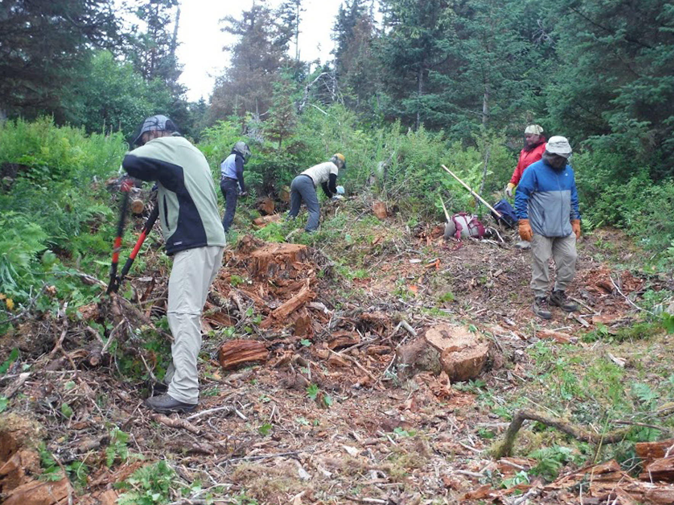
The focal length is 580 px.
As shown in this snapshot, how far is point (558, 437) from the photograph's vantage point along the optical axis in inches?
150

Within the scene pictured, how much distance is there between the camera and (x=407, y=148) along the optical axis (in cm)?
1257

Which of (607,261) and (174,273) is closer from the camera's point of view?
(174,273)

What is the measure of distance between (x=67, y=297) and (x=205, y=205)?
5.70ft

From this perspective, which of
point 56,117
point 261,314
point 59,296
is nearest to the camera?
point 59,296

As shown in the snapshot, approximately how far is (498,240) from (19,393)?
25.8ft

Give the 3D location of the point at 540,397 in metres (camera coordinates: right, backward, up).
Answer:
(1.61, -4.58, -1.15)

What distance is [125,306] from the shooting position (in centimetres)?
470

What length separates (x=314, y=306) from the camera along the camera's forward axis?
255 inches

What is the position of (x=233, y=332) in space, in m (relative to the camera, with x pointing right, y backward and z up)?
(-1.03, -5.78, -0.80)

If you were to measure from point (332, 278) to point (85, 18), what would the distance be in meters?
5.29

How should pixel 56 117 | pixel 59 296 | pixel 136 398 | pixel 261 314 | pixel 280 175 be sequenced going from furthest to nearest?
pixel 280 175 → pixel 56 117 → pixel 261 314 → pixel 59 296 → pixel 136 398

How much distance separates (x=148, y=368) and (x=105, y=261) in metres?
2.26

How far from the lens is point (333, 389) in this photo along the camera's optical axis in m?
5.04

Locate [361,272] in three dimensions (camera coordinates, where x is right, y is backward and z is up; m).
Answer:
(0.37, -8.71, -0.31)

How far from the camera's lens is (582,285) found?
304 inches

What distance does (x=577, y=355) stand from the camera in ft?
18.4

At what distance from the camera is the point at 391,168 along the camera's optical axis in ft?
39.8

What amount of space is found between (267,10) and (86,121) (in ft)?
47.7

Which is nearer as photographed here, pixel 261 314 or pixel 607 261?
pixel 261 314

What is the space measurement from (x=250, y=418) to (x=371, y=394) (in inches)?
46.7

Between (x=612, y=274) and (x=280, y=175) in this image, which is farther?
(x=280, y=175)

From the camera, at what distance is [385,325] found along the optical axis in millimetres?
6173
